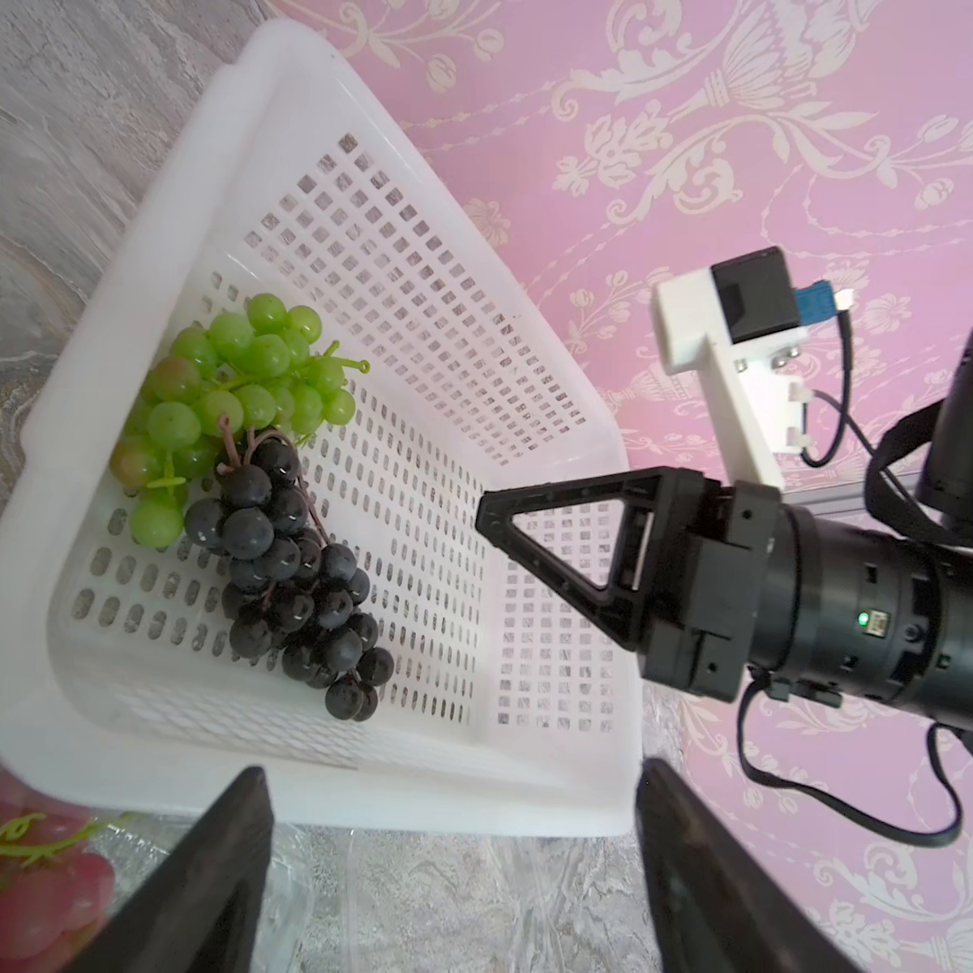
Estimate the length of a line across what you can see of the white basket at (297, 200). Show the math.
True span ≈ 26.0 cm
Opposite edges: (290, 820), (348, 67)
Apparent span = sqrt((348 - 290)^2 + (820 - 67)^2) = 755 px
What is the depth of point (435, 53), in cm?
39.2
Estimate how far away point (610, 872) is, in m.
0.50
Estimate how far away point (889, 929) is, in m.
0.59
